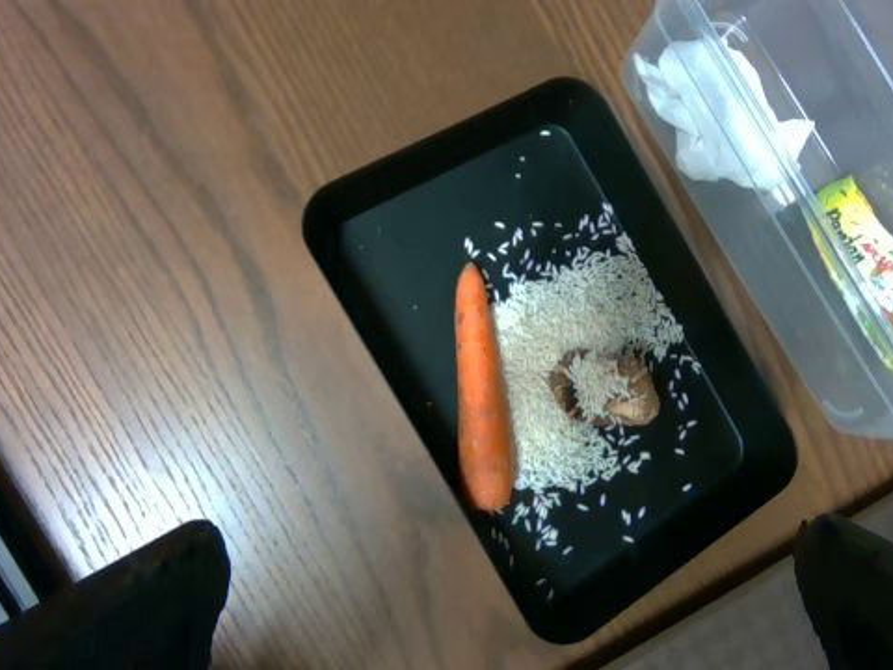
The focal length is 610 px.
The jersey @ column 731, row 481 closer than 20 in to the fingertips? no jersey visible
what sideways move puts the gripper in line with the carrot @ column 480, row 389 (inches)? left: 0.7
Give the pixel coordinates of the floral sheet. not found
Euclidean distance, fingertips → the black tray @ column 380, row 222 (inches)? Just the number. 11.1
